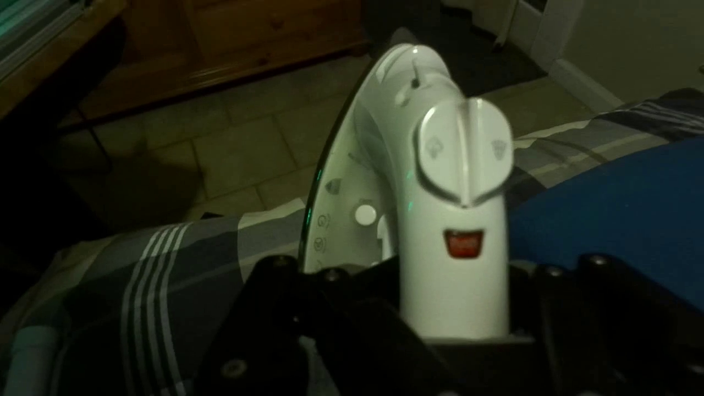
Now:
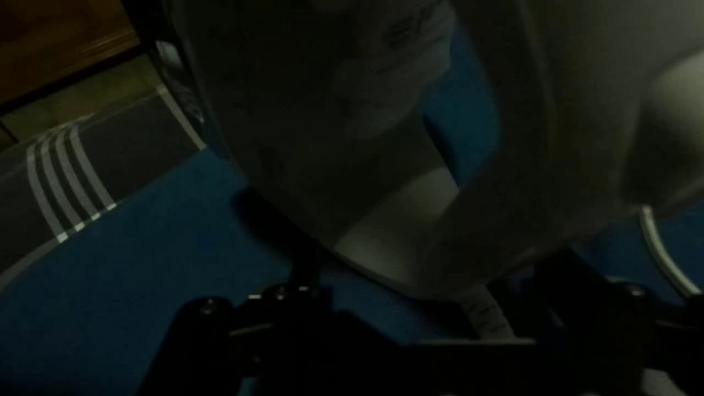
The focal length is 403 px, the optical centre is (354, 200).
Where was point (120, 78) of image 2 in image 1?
[207, 108]
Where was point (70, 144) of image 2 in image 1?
[160, 303]
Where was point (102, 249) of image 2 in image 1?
out of view
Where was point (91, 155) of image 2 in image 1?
[174, 321]
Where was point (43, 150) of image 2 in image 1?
[138, 301]
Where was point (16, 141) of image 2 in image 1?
[109, 150]
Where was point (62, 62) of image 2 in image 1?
[162, 86]
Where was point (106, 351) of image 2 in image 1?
out of view
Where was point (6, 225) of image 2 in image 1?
[98, 375]
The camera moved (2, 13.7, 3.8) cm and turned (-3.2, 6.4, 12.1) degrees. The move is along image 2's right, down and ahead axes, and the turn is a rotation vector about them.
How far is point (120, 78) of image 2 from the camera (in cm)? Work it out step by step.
In image 1: (207, 108)
Lens distortion: small
With the camera's turn undone = (207, 108) rotated by (3.2, -6.4, -12.1) degrees = (132, 119)
Disparity in y = 119 - 78 = 41 px
Pixels from centre = 119 - 200 = -81 px
Depth = (focal length × move down - pixels from centre × move ahead) / disparity = (403 × 13.7 - (-81) × 3.8) / 41 = (5521.1 - (-307.8)) / 41 = 5828.9 / 41 = 142.2 cm
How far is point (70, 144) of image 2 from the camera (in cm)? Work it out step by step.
In image 1: (160, 303)
Lens distortion: small
With the camera's turn undone = (160, 303) rotated by (3.2, -6.4, -12.1) degrees = (131, 329)
Disparity in y = 329 - 144 = 185 px
Pixels from centre = 329 - 200 = 129 px
Depth = (focal length × move down - pixels from centre × move ahead) / disparity = (403 × 13.7 - 129 × 3.8) / 185 = (5521.1 - 490.2) / 185 = 5030.9 / 185 = 27.2 cm
